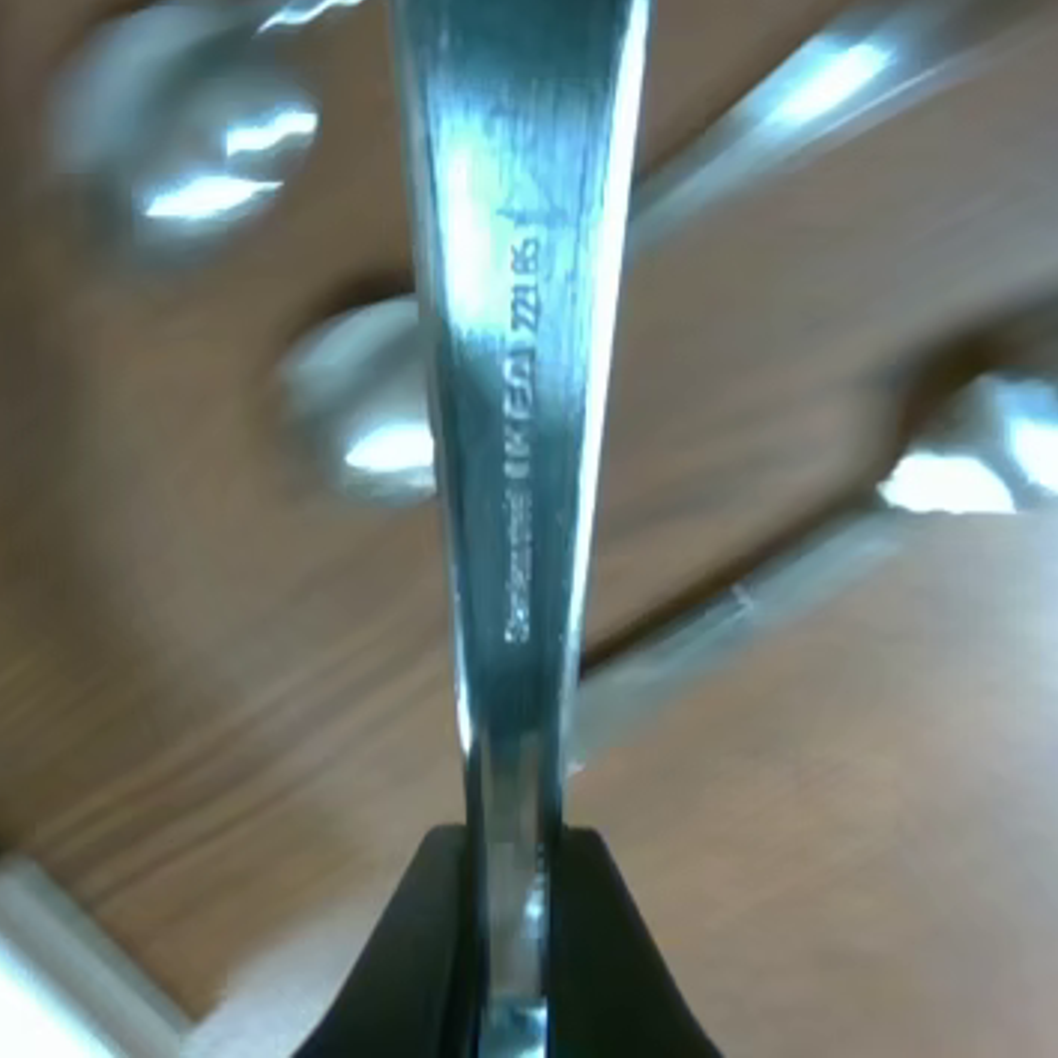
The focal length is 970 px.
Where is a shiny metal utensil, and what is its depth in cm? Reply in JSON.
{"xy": [186, 118], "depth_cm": 20.5}
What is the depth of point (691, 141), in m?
0.20
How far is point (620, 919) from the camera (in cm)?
7.2
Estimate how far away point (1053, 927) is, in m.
0.25
